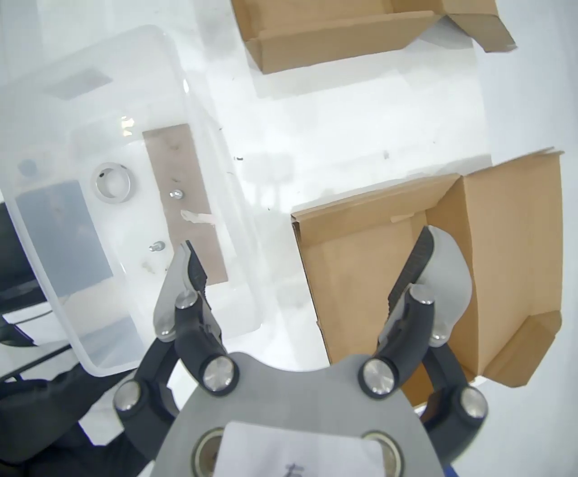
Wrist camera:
> The surface at <214, 93> is it farther from camera than the surface at <250, 362>?
yes
> Estimate depth: the surface at <365, 296>. Tell me briefly.
About 13.3 inches from the camera.
> Give the depth of the surface at <177, 116> relative to the camera. Tell me briefly.
The depth is 10.4 inches.
> Between the surface at <141, 217> and the surface at <365, 296>, how far is it? Tell me briefly.
Close to 13.6 inches.
> What depth would a depth sensor at the camera report for the surface at <141, 217>? Tell me briefly.
The camera is 10.9 inches from the surface at <141, 217>.
